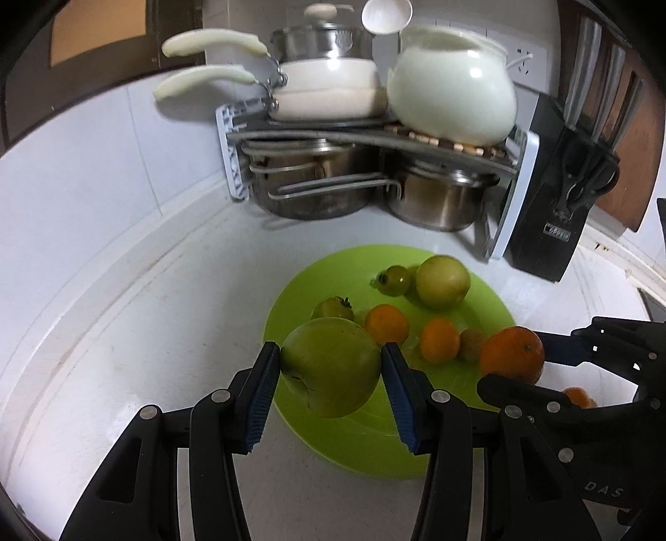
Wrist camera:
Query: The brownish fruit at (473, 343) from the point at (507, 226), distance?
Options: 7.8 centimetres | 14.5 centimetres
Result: 14.5 centimetres
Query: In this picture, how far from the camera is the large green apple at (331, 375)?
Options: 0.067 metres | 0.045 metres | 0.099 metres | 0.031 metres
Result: 0.099 metres
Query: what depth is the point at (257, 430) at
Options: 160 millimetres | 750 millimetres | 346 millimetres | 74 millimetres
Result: 74 millimetres
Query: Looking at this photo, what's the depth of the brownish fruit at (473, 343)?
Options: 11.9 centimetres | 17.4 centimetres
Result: 17.4 centimetres
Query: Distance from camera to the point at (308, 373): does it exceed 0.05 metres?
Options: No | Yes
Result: Yes
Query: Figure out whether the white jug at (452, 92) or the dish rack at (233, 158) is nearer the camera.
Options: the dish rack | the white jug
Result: the white jug
